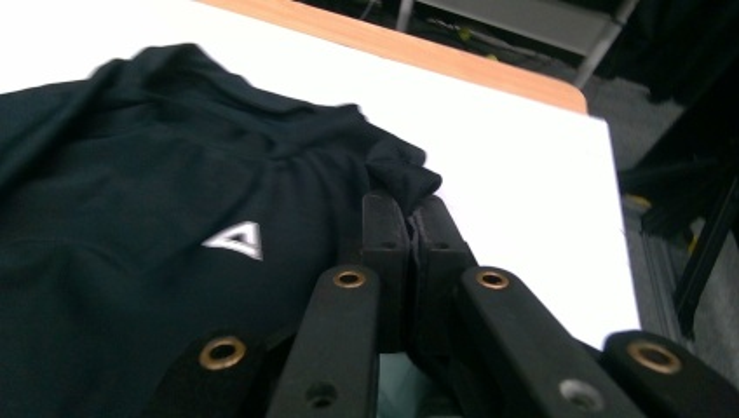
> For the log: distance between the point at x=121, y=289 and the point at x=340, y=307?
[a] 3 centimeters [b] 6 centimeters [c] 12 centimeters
[c] 12 centimeters
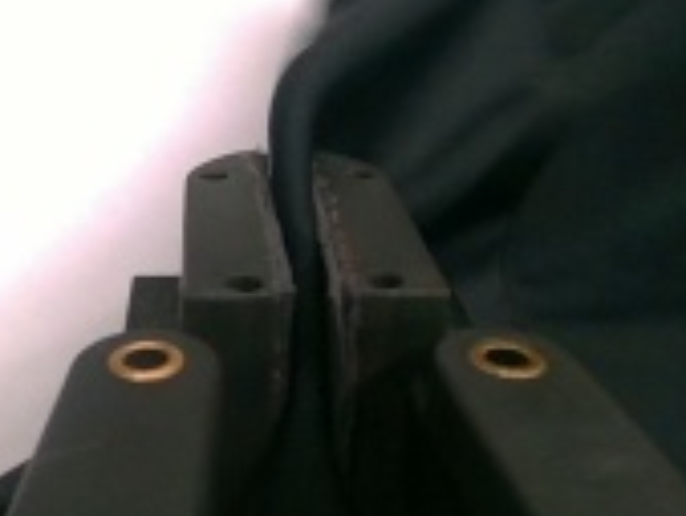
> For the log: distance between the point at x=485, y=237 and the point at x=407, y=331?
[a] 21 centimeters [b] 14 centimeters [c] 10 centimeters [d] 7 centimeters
[c] 10 centimeters
